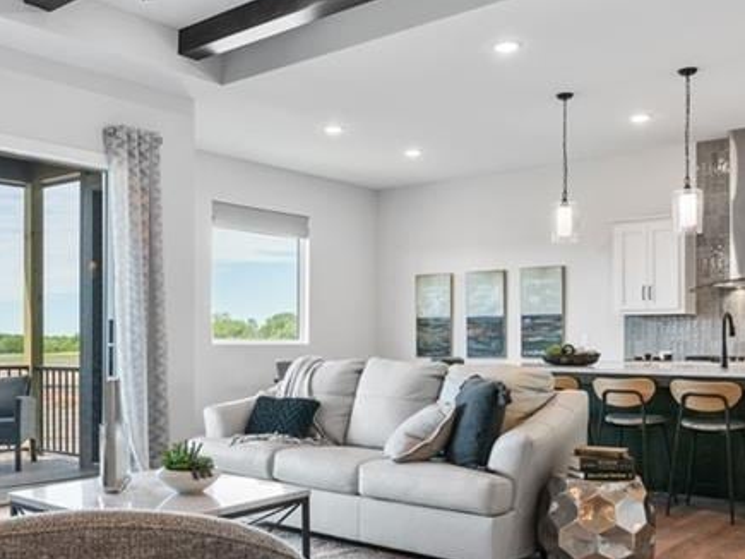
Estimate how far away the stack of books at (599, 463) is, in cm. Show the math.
Endpoints: (569, 468), (638, 473)
True size ≈ 29.8 cm
Size in the image = √((638 − 569)² + (473 − 468)²) = 69 px
Focal length ≈ 830 px
Depth = focal length × true size / size in the image = 830 × 29.8 / 69 = 358.5 cm
